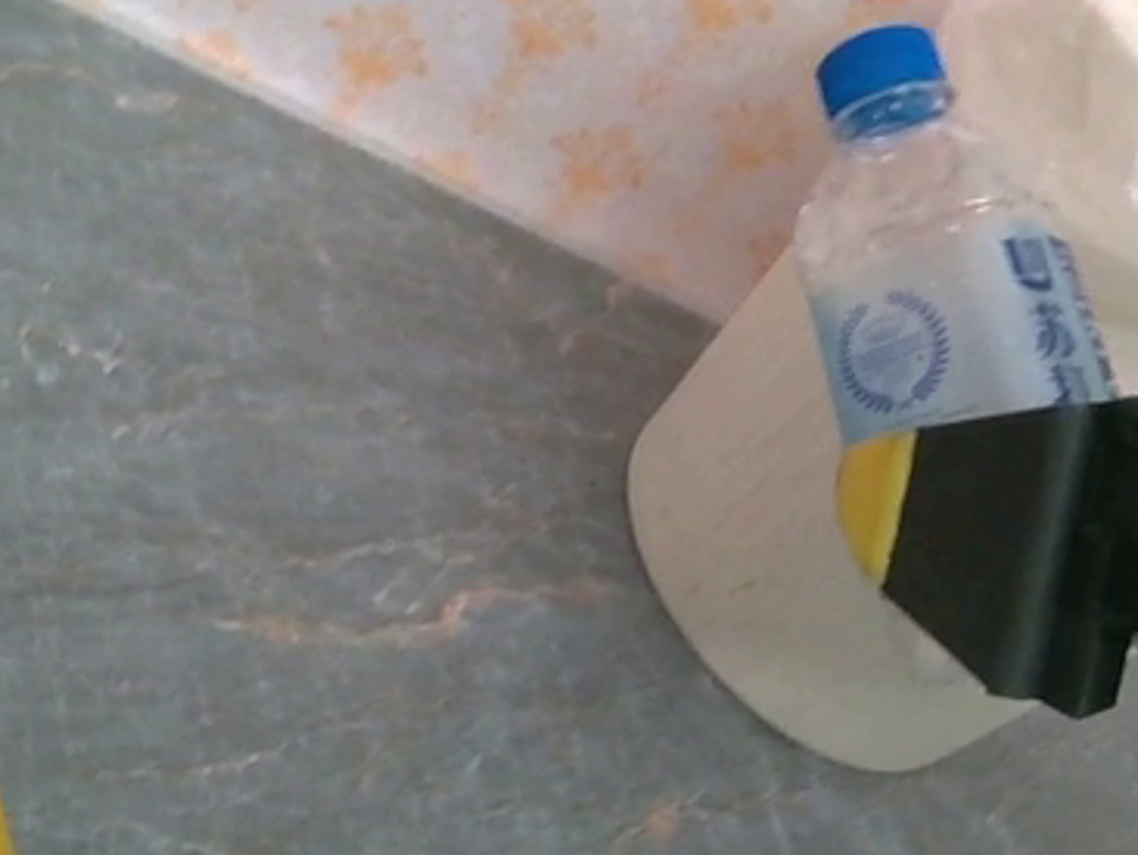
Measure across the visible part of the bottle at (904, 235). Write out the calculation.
Physical size ≈ 5.8 cm
Edges: (801, 262), (1033, 203)
Apparent size = sqrt((1033 - 801)^2 + (262 - 203)^2) = 239 px
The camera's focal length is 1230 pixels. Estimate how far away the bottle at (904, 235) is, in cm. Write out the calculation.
Depth = focal length * physical size / apparent size = 1230 * 5.8 / 239 = 29.8 cm
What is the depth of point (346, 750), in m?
0.412
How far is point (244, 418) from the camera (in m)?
0.483
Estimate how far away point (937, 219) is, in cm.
29.3
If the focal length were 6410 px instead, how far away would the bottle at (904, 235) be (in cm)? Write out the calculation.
Depth = focal length * physical size / apparent size = 6410 * 5.8 / 239 = 155.6 cm
